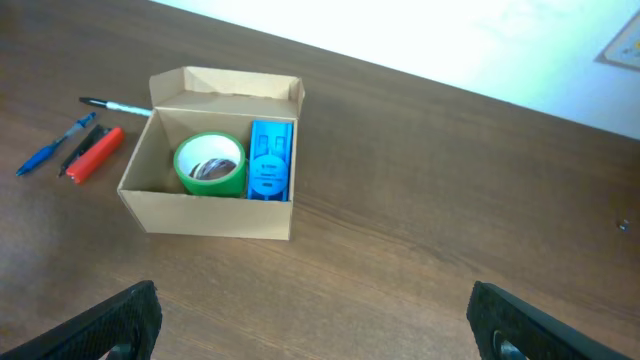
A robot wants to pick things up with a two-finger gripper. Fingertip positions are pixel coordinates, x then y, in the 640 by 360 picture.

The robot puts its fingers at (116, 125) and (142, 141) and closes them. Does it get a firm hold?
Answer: No

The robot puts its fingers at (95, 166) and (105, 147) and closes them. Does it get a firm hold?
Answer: No

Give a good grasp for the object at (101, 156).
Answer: [[73, 159], [131, 148]]

